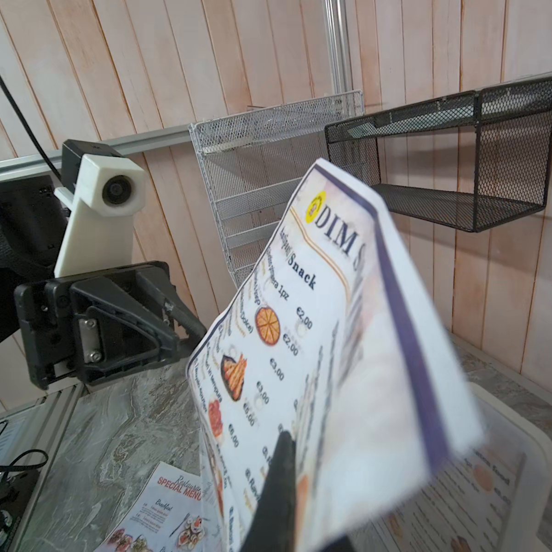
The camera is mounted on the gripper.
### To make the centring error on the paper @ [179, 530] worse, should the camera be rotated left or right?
right

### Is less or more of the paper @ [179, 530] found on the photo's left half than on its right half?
more

